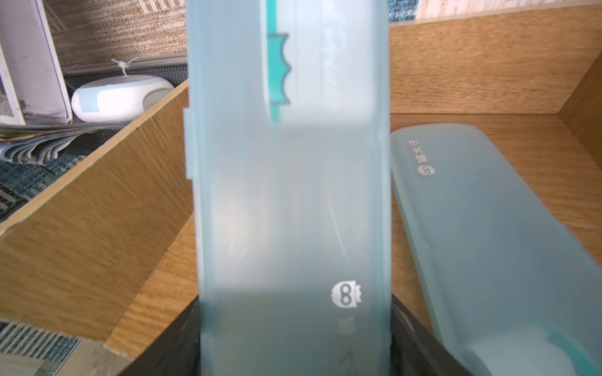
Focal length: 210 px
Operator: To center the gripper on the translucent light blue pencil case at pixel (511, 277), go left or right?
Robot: right
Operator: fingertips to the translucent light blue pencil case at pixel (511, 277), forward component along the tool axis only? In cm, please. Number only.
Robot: 0.9
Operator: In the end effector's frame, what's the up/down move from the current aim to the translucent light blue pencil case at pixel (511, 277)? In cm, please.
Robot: up: 0.8
